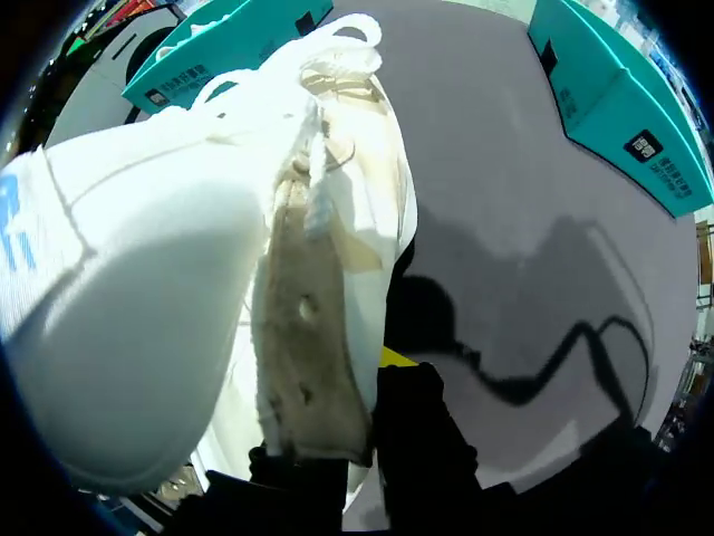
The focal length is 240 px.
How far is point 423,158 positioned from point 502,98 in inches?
5.72

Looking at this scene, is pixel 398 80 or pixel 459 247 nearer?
pixel 459 247

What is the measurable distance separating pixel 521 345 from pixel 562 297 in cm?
6.5

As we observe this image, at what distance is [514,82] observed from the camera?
19.8cm

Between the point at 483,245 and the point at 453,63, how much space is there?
24.6 cm

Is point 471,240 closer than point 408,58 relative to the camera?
Yes

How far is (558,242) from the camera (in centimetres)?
17.3

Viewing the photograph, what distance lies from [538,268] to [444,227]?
0.332 ft

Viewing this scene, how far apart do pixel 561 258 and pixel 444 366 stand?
15.6cm

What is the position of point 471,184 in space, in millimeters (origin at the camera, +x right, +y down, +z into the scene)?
(101, -67, 196)

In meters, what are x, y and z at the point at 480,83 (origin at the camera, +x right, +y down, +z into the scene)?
(0.146, -0.214, 0.206)

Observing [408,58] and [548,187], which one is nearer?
[548,187]

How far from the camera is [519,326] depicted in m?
0.173

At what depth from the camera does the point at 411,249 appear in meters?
0.200

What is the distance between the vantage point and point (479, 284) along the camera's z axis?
18.5cm

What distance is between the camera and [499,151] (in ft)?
0.637

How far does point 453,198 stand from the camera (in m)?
0.198

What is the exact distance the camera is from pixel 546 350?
0.535 feet

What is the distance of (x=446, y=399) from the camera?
17.6 centimetres

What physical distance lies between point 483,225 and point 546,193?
87 mm

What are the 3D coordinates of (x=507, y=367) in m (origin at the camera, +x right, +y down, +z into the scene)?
(0.133, 0.102, 0.170)
